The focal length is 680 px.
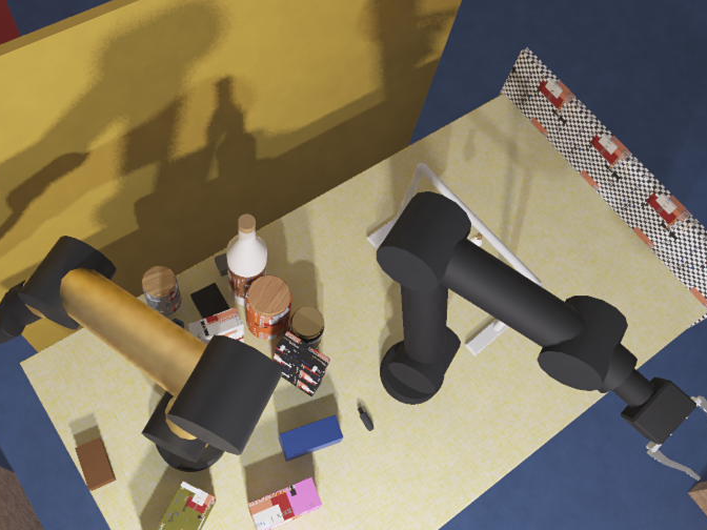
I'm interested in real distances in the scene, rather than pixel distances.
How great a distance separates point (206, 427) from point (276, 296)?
19.87 inches

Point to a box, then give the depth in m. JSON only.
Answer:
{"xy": [310, 437], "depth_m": 1.271}

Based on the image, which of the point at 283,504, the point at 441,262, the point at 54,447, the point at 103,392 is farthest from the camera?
the point at 54,447

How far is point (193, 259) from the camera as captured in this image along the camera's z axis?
78.21 inches

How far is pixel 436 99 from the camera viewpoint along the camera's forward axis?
258.0 cm

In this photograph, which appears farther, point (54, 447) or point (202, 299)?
point (54, 447)

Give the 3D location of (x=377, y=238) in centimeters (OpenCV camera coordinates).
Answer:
(5.3, -6.0, 151.4)

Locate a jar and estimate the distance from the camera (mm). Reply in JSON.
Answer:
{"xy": [268, 307], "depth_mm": 1268}

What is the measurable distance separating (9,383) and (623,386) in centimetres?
167.0

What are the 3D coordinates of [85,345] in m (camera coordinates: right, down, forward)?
(-0.535, 0.161, 1.332)

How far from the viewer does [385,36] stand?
1651mm

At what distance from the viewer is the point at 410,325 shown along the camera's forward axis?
112.6 centimetres

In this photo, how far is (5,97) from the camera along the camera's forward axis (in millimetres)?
1072

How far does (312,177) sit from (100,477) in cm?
111.2

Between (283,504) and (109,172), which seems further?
(109,172)

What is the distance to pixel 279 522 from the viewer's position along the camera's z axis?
117.5 cm

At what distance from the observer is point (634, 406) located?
3.340 ft

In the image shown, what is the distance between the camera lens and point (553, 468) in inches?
80.50

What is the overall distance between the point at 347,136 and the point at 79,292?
111.7cm
